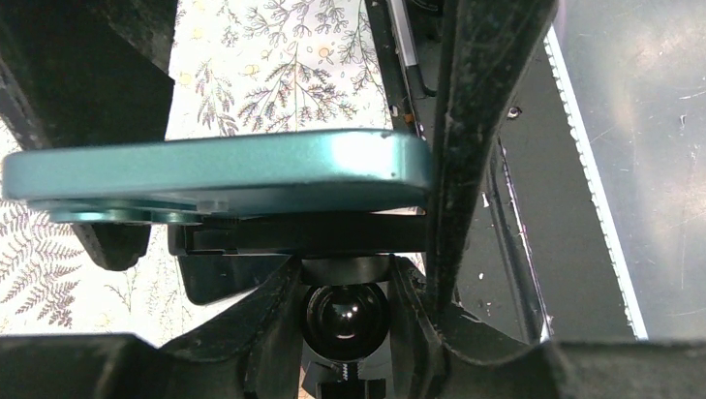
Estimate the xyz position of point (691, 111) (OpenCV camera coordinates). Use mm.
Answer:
(271, -70, 327)

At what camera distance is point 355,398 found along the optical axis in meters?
0.121

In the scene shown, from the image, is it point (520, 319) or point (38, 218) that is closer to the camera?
point (520, 319)

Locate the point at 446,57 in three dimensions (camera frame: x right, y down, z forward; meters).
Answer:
(0.013, -0.020, 0.058)

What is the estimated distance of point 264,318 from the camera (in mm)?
86

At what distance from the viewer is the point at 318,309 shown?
12.1cm

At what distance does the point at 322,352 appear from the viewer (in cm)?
12.1

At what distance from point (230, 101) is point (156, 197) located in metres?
0.334

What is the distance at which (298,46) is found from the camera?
380mm

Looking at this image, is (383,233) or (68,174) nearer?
(68,174)

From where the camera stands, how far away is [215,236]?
0.117 meters

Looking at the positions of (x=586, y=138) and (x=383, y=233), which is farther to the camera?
(x=586, y=138)

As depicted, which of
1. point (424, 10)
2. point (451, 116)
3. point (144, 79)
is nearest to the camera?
point (451, 116)

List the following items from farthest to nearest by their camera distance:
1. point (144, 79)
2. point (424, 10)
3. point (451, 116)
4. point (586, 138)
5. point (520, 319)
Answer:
1. point (424, 10)
2. point (586, 138)
3. point (520, 319)
4. point (144, 79)
5. point (451, 116)

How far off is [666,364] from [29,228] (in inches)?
18.10

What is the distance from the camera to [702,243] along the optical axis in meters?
0.305

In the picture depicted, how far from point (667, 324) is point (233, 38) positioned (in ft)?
1.401

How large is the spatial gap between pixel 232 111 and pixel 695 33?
0.395 metres

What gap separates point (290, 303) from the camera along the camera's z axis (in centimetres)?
9.5

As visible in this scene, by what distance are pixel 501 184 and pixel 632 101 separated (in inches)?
5.06

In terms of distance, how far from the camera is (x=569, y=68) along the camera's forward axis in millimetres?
346

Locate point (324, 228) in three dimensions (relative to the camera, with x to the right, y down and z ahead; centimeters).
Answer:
(-0.8, 0.8, 11.4)

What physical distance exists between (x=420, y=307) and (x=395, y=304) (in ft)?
0.053
